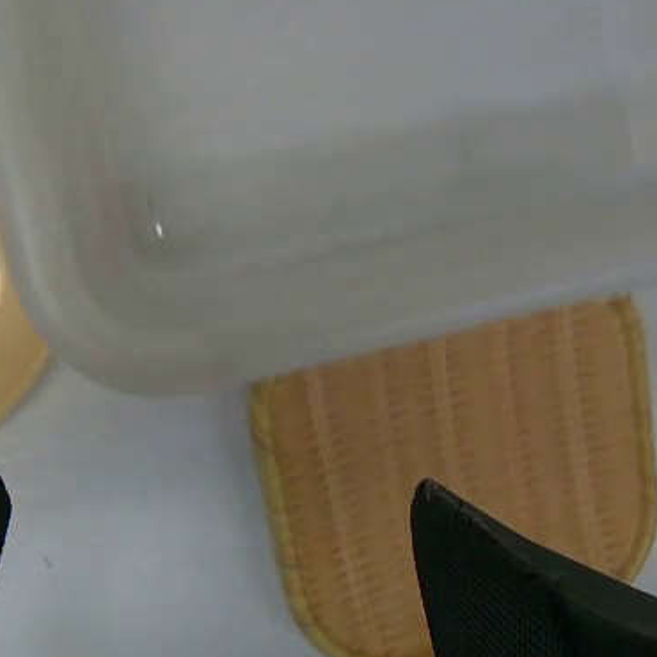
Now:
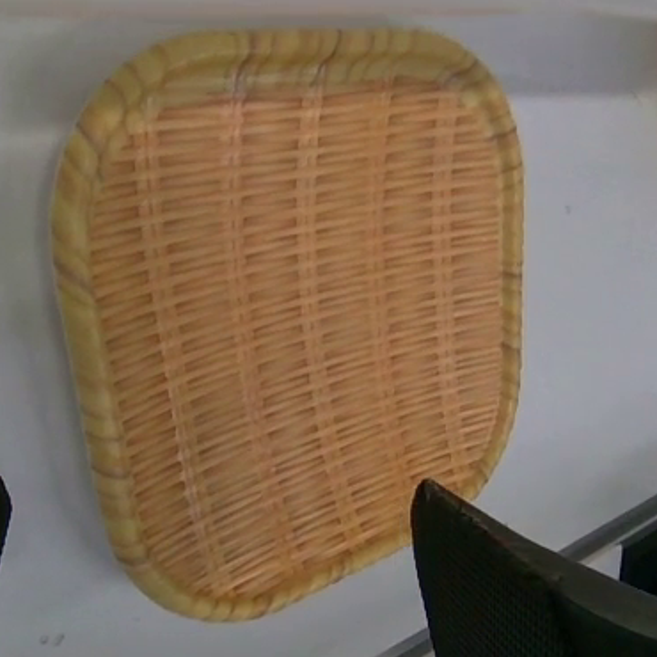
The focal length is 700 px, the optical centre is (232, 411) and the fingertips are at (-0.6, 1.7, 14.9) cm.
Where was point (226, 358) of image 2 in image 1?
[378, 485]
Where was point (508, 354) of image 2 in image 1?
[644, 479]
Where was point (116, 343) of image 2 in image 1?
[291, 482]
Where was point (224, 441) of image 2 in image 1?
[378, 544]
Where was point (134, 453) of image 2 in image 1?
[305, 552]
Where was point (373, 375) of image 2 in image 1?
[510, 495]
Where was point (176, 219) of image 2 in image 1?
[334, 397]
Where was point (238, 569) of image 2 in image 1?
[388, 637]
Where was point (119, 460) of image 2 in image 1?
[294, 557]
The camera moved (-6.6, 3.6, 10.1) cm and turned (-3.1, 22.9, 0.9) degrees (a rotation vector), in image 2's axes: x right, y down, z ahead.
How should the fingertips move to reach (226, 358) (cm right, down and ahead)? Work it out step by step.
Same point in image 1: (378, 485)
Lens distortion: small
Without the rotation = (378, 485) rotated by (3.1, -22.9, -0.9) degrees = (95, 446)
Disparity in x = 95 - 226 = -131 px
Pixels from centre = 95 - 232 = -137 px
Depth = (focal length · move right - pixels from centre · move ahead) / disparity = (700 · (-6.6) - (-137) · 10.1) / (-131) = (-4620 - (-1383.7)) / (-131) = -3236.3 / (-131) = 24.7 cm
Right of the camera = (x - centre x) · depth / focal length = (226 - 232) · 24.7 / 700 = -0.2 cm
Down from the camera = (y - centre y) · depth / focal length = (358 - 411) · 24.7 / 700 = -1.9 cm
Offset = (right, down, depth) - fingertips = (-0.2, -1.9, 24.7) - (-0.6, 1.7, 14.9) = (0.4, -3.6, 9.8) cm
Between the fingers? no
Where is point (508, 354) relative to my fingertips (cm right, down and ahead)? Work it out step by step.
Same point in image 1: (644, 479)
Lens distortion: small
Without the rotation = (644, 479) rotated by (3.1, -22.9, -0.9) degrees = (325, 431)
Disparity in x = 325 - 508 = -183 px
Pixels from centre = 325 - 232 = 93 px
Depth = (focal length · move right - pixels from centre · move ahead) / disparity = (700 · (-6.6) - 93 · 10.1) / (-183) = (-4620 - 939.3) / (-183) = -5559.3 / (-183) = 30.4 cm
Right of the camera = (x - centre x) · depth / focal length = (508 - 232) · 30.4 / 700 = 12.0 cm
Down from the camera = (y - centre y) · depth / focal length = (354 - 411) · 30.4 / 700 = -2.5 cm
Offset = (right, down, depth) - fingertips = (12.0, -2.5, 30.4) - (-0.6, 1.7, 14.9) = (12.6, -4.2, 15.5) cm
Between the fingers? no
